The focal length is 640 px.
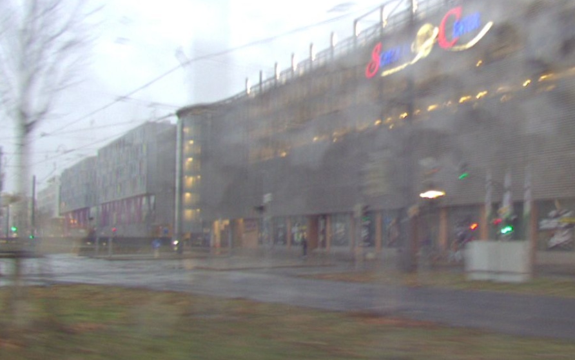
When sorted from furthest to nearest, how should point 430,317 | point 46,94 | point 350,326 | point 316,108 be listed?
point 316,108 → point 430,317 → point 350,326 → point 46,94

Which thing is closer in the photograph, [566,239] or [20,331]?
[20,331]

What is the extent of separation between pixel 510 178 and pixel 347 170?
83.8 feet

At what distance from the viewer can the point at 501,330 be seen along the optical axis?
1090cm

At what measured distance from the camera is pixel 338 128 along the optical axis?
7278 cm

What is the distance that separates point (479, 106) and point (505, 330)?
43.3 metres

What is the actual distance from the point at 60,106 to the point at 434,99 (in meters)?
56.3

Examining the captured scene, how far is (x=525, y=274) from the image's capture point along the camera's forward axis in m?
20.7

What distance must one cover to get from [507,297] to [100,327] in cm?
1113

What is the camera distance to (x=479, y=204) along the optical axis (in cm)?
5101

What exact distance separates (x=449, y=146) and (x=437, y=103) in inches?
160

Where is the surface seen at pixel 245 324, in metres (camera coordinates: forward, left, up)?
(11.49, 0.70, -2.48)

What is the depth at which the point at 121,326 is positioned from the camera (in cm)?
1154

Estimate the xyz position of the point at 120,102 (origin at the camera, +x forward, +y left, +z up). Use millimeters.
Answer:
(20680, 4914, 2246)

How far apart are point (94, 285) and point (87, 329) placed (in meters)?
13.9

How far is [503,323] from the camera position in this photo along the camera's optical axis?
11561mm

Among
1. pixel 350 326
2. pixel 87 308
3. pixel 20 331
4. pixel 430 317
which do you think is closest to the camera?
pixel 20 331

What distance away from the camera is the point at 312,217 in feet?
258

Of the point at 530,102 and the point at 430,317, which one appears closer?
the point at 430,317

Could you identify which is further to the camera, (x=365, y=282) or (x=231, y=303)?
(x=365, y=282)

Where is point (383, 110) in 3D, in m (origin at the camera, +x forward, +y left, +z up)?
(64.93, -9.94, 6.86)

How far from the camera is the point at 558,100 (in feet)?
145

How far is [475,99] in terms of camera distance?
5233 centimetres
